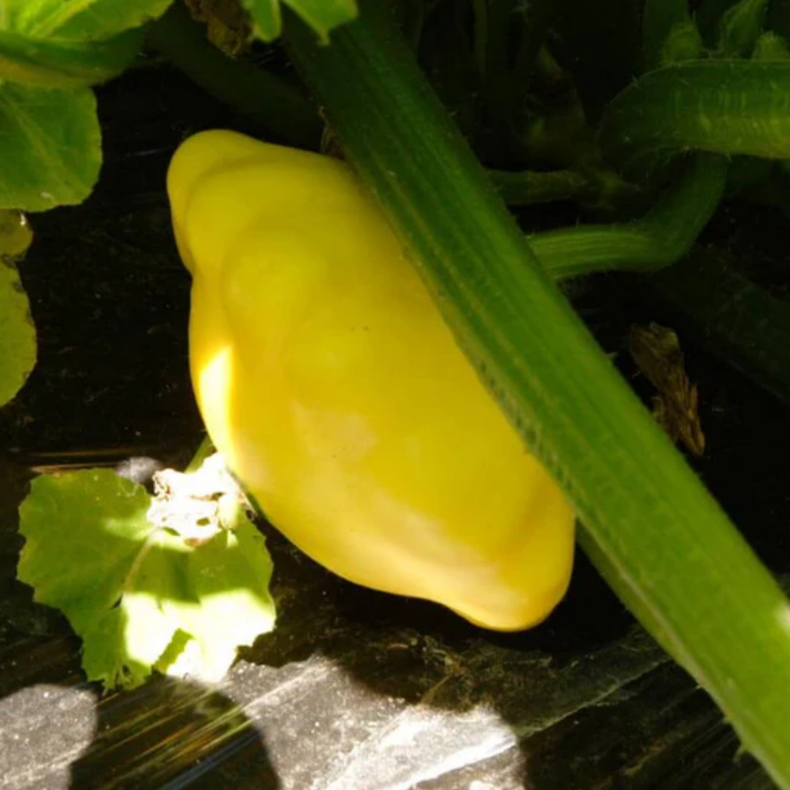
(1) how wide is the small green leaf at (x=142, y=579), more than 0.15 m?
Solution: No
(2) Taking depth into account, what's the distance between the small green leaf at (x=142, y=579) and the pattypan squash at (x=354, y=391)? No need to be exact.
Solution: 0.08 m
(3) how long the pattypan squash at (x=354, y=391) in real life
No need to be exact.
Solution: 0.13 m
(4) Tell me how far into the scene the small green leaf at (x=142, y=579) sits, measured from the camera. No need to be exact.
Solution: 0.49 m
